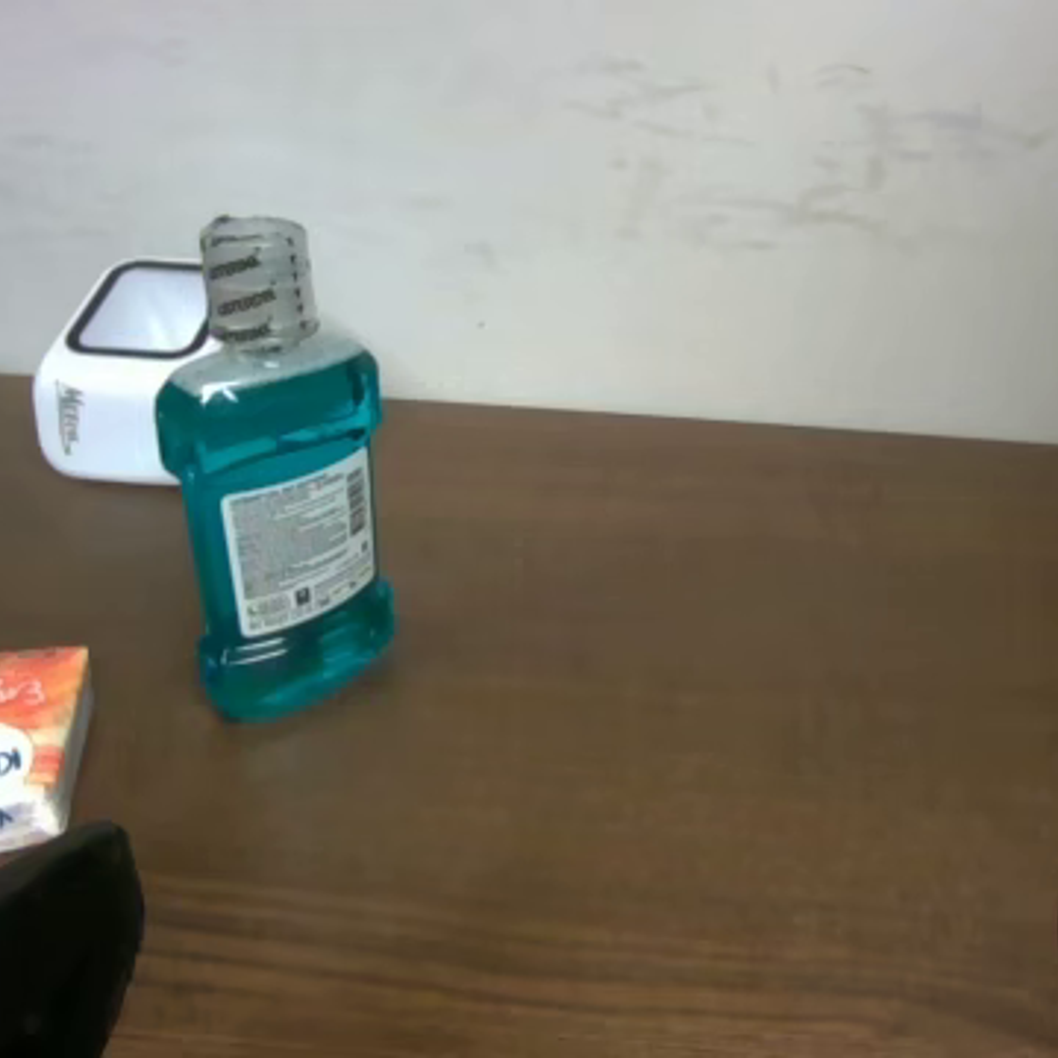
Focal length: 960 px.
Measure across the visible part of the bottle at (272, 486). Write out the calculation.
Physical size ≈ 17.4 cm
Edge pixels: (256, 219), (287, 712)
Size in pixels = √((287 - 256)² + (712 - 219)²) = 494 px
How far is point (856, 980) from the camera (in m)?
0.274
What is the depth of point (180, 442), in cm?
29.6
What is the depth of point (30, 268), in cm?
60.7
